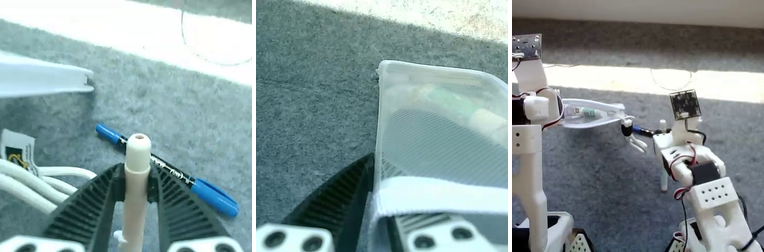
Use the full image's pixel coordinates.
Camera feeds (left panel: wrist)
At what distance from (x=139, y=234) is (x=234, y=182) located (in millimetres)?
105

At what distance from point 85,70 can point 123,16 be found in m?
0.088

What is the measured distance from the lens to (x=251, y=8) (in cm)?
25.9

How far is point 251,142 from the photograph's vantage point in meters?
0.208

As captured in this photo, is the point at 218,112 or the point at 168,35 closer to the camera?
the point at 218,112

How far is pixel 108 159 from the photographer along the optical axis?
0.715 feet

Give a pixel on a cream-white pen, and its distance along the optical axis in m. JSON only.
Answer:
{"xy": [138, 149], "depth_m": 0.114}

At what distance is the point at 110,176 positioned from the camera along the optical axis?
0.394 ft

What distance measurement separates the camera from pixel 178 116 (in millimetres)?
224

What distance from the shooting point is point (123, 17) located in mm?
275

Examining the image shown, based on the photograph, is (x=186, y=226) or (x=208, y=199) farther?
(x=208, y=199)

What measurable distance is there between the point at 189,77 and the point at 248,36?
8.2cm

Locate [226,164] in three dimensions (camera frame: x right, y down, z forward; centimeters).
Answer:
(8.9, 3.4, 20.3)

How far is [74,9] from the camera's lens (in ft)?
0.944

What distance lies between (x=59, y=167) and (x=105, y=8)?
0.623 ft

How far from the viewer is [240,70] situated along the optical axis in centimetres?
23.4

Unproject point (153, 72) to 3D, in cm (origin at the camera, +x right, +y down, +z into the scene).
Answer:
(2.9, -5.6, 24.5)

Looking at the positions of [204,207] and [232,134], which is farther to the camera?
[232,134]
